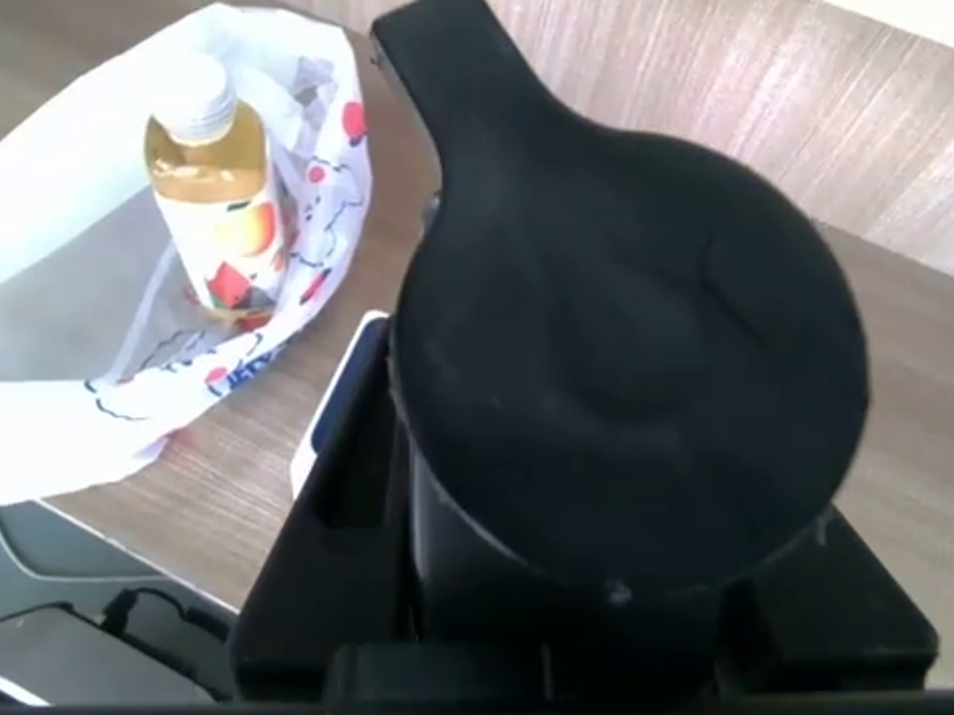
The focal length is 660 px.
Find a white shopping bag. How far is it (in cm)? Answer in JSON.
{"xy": [35, 352], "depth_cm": 41.4}
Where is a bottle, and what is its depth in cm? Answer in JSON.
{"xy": [213, 179], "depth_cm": 34.0}
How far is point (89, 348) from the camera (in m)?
0.425
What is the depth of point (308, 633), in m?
0.070
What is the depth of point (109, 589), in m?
1.012
